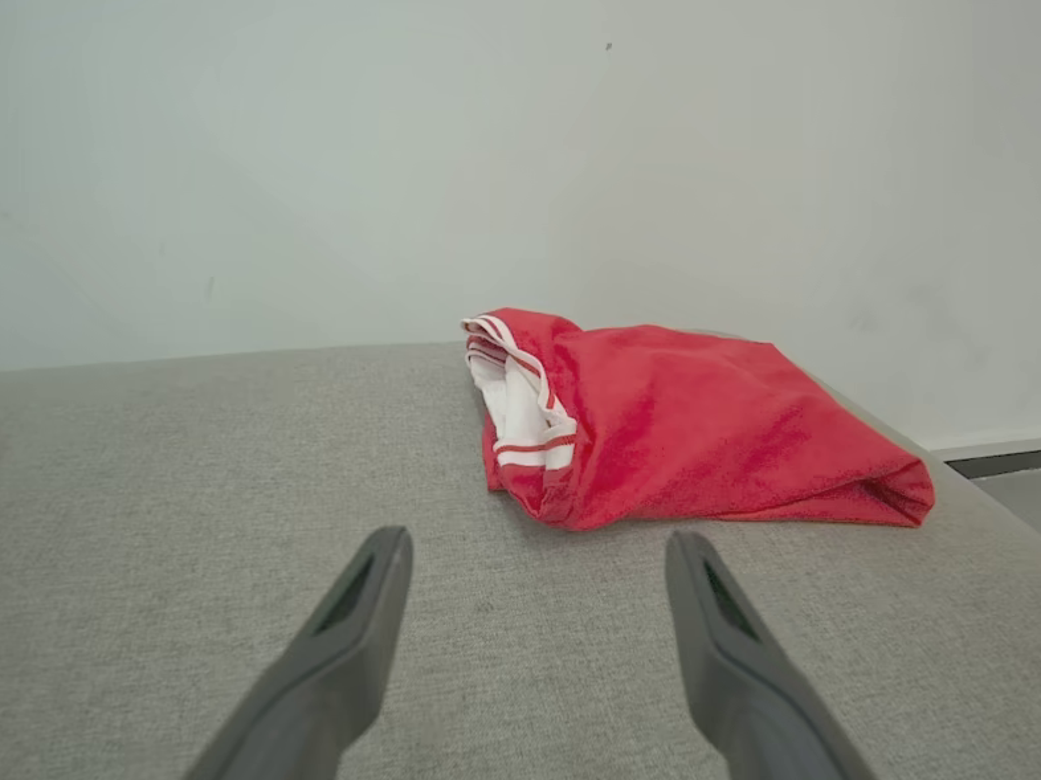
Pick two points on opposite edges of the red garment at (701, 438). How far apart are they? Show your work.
True size ≈ 19.8 cm
Endpoints: (486, 412), (924, 465)
Apparent size = √((924 − 486)² + (465 − 412)²) = 441 px
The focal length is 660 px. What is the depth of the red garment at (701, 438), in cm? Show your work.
Distance from the camera = focal length × true size ÷ apparent size = 660 × 19.8 ÷ 441 = 29.6 cm
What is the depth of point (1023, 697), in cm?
22.2
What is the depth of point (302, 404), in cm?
35.4
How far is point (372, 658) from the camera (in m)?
0.084
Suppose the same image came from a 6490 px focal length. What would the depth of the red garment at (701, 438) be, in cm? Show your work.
Distance from the camera = focal length × true size ÷ apparent size = 6490 × 19.8 ÷ 441 = 291.4 cm
